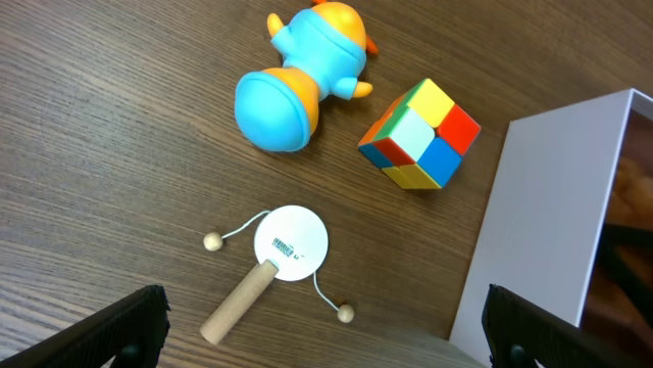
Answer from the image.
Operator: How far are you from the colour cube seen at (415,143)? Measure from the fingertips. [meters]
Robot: 0.134 meters
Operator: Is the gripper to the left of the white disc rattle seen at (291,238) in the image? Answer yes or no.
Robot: no
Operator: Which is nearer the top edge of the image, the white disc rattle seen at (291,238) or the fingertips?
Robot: the white disc rattle seen at (291,238)
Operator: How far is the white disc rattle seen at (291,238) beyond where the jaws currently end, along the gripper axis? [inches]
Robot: 4.4 inches
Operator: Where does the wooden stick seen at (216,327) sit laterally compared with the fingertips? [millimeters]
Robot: left by 66 millimeters
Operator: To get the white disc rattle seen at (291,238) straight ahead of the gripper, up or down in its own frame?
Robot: down
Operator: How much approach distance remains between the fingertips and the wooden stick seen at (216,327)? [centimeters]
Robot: 7.0 centimeters
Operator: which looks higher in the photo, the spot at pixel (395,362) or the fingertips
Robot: the fingertips
